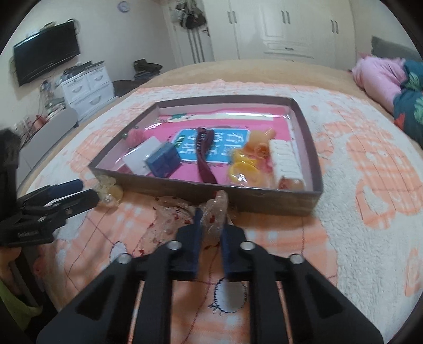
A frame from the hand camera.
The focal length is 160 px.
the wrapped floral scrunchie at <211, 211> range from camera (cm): 11.1
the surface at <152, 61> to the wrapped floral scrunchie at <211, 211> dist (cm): 300.4
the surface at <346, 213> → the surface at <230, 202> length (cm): 12.6
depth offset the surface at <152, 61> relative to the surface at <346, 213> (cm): 205.7
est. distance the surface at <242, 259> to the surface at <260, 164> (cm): 12.1
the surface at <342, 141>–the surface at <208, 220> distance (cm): 25.1
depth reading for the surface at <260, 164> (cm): 17.3
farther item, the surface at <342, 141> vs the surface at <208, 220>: surface at <342, 141>
